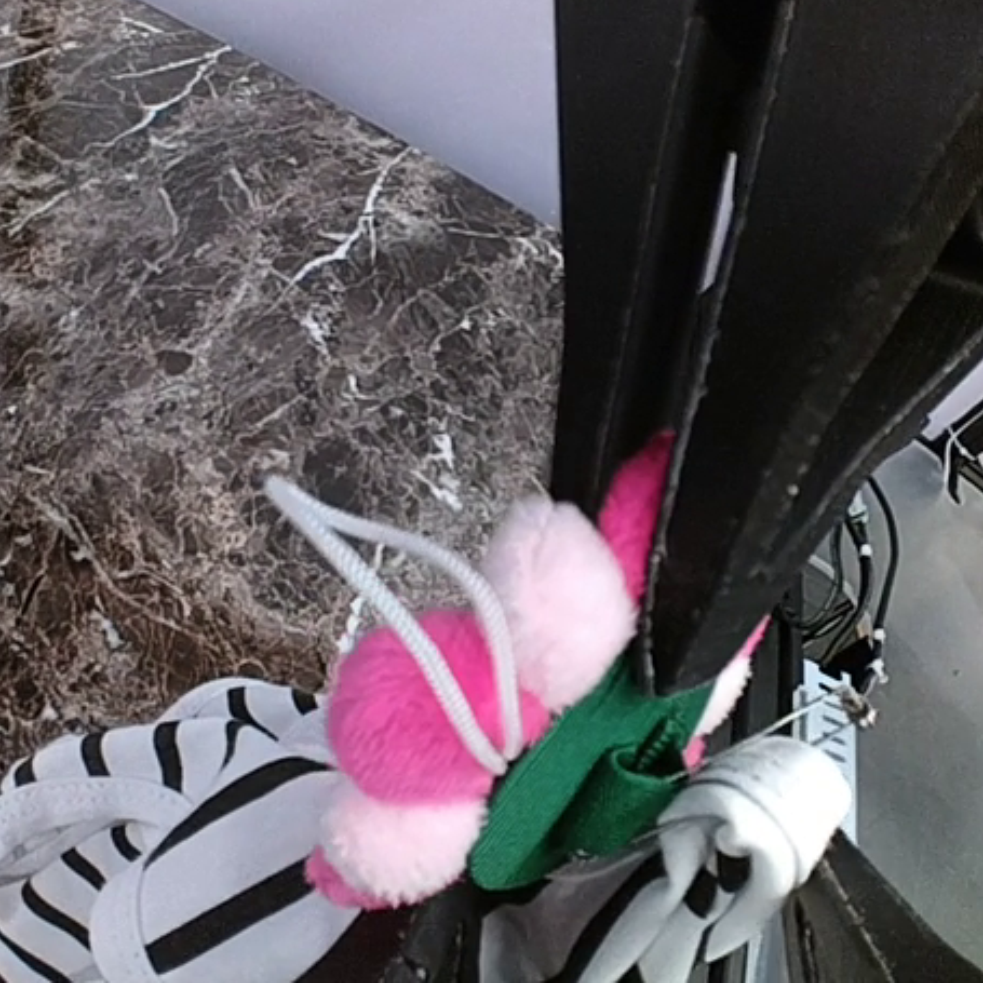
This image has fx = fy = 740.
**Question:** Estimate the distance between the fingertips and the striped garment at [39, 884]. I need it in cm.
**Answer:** approximately 15.3 cm

